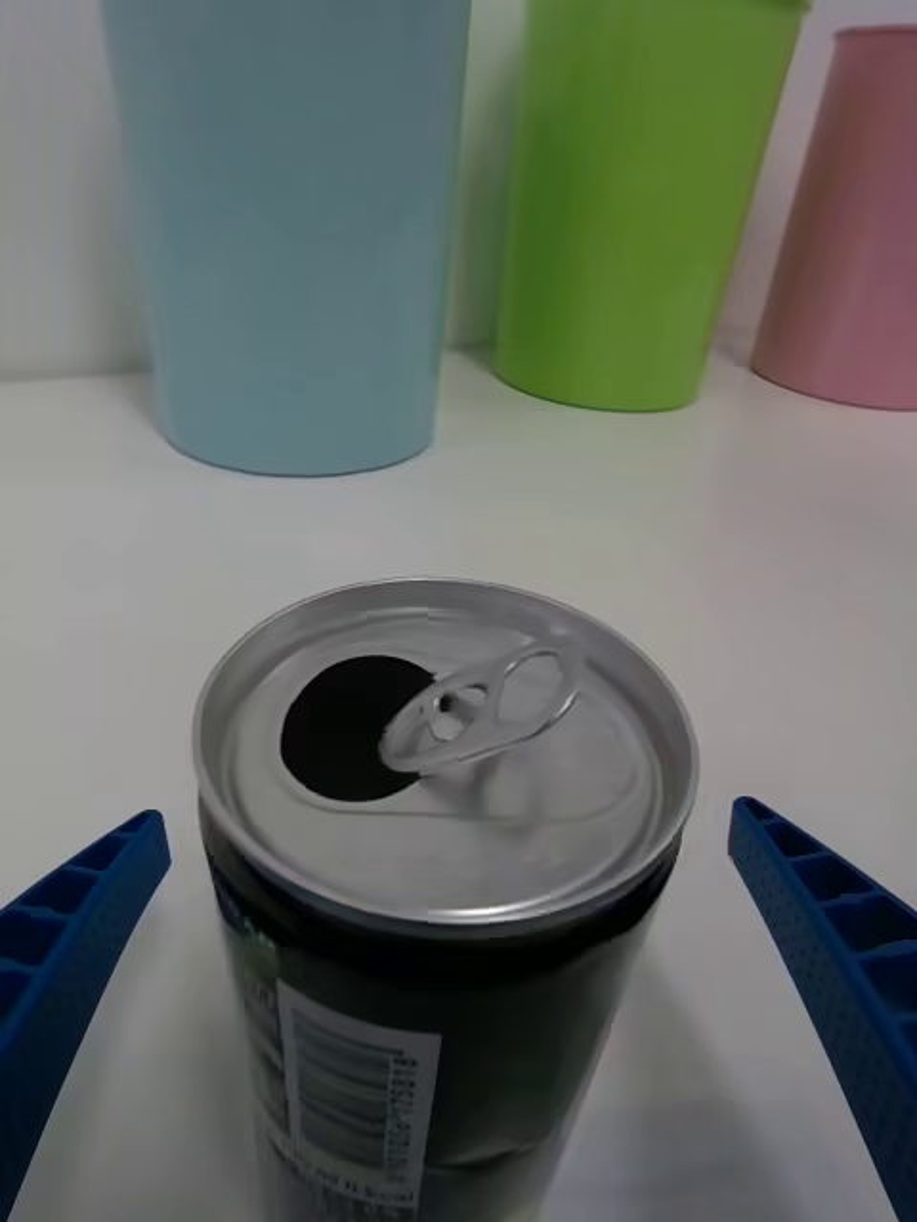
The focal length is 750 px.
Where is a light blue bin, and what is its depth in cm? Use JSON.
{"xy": [295, 210], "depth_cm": 30.6}
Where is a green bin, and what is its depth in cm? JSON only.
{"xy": [635, 172], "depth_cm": 42.3}
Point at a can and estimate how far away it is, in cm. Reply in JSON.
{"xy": [434, 875], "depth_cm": 6.7}
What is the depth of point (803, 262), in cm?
54.9
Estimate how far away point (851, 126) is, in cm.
49.7
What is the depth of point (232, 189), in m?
0.300
